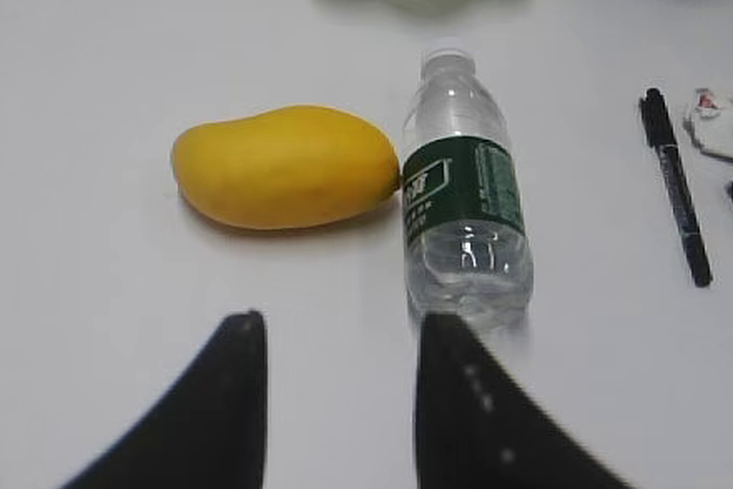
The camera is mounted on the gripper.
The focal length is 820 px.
In this frame rotated by 180 degrees, is the mango seen at (285, 167) to the right or left of the fallen bottle seen at (464, 208)?
(a) left
(b) right
Answer: b
Suppose the picture is mirrored left-to-right. Is the mango seen at (285, 167) then to the left or right of the fallen bottle seen at (464, 208)?
(a) right
(b) left
Answer: a
